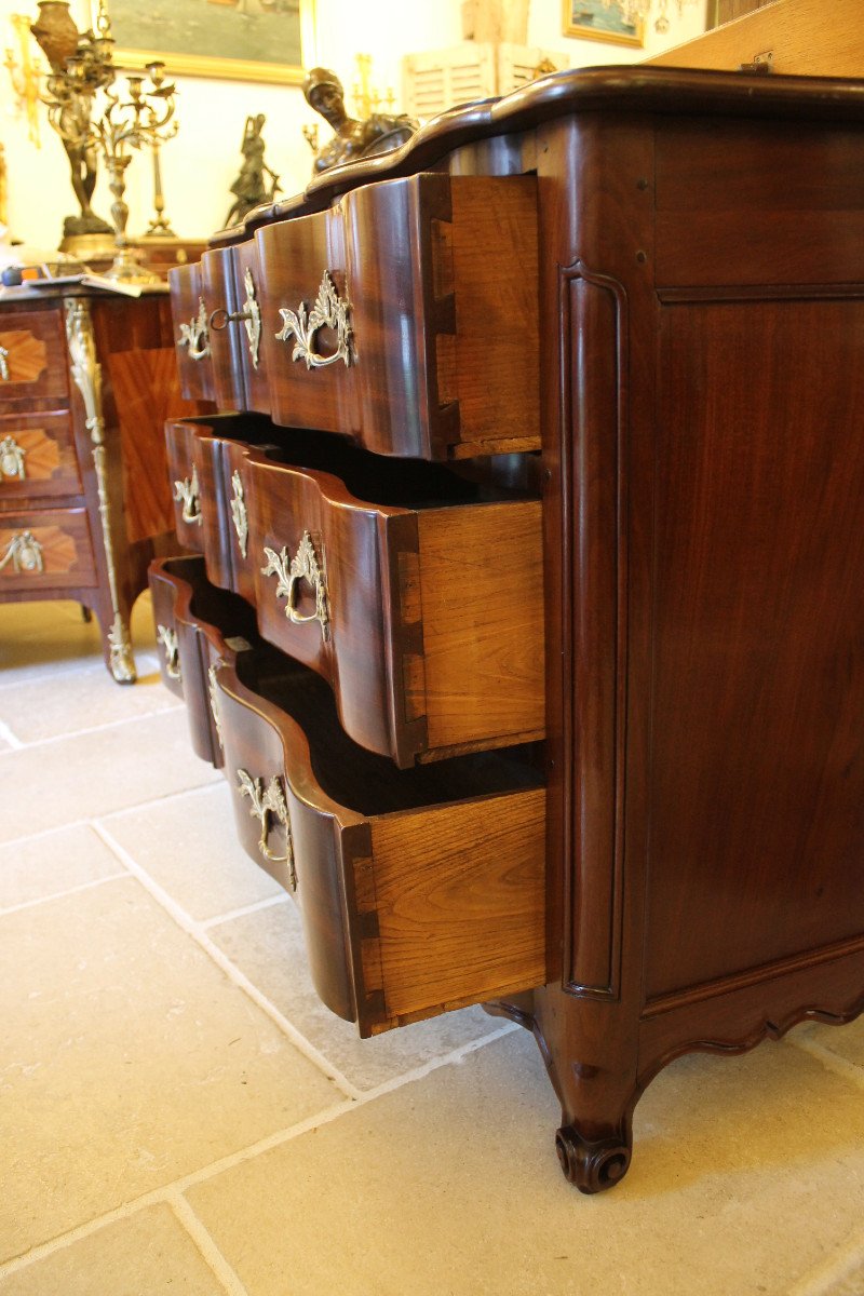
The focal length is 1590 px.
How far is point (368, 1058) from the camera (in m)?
1.970
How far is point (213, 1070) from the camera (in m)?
1.955
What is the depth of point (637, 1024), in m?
1.731
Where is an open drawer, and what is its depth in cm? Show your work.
Location: (368, 825)
Edges: (150, 569), (512, 989)
Span in the image = √((512 - 150)² + (989 - 569)²) = 554 px
True span ≈ 60.0 cm
Depth = focal length · true span / span in the image = 1590 · 60.0 / 554 = 172.2 cm
